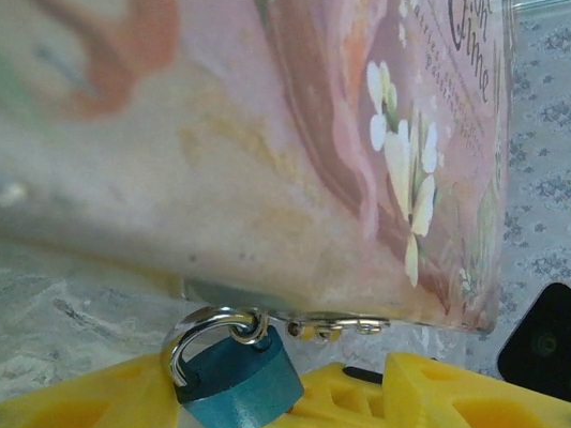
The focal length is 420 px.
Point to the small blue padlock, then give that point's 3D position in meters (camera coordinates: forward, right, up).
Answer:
[239,381], at (0.091, -0.010, -0.036)

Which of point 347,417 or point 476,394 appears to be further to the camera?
point 347,417

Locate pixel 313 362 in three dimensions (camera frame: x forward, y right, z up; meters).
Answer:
(0.221, 0.015, -0.078)

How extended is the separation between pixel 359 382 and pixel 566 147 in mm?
649

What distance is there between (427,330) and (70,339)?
373mm

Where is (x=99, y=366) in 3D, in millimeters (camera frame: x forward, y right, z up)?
(116, -53, -43)

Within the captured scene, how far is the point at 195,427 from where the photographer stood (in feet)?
0.493

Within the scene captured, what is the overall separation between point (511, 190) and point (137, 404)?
70.5 cm

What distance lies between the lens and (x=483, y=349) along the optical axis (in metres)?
0.642

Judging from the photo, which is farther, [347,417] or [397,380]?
[347,417]

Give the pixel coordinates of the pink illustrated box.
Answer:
(250, 120)

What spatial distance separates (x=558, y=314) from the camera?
0.137 meters

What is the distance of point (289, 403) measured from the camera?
0.101 metres

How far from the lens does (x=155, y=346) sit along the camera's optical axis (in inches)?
5.24

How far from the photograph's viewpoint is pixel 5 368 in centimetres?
9.6

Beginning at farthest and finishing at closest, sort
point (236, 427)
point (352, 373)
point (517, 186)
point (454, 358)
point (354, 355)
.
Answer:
point (517, 186), point (454, 358), point (354, 355), point (352, 373), point (236, 427)

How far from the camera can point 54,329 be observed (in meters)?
0.105

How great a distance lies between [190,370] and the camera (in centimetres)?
9.2
